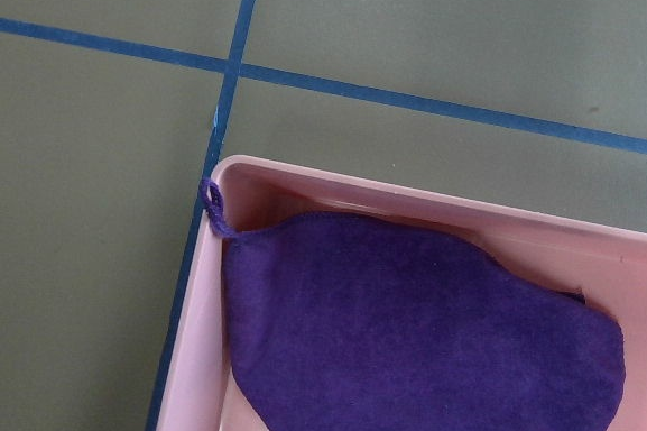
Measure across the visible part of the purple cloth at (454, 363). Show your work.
True size ≈ 26.1 cm
Endpoints: (226, 315), (620, 399)
Apparent size = sqrt((620 - 226)^2 + (399 - 315)^2) = 403 px
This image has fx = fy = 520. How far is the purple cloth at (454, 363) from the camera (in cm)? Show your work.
Depth = focal length * true size / apparent size = 520 * 26.1 / 403 = 33.7 cm
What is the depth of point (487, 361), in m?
0.353
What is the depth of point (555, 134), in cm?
37.5
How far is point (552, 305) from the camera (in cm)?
34.6
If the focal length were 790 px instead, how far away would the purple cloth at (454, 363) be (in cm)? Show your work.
Depth = focal length * true size / apparent size = 790 * 26.1 / 403 = 51.2 cm
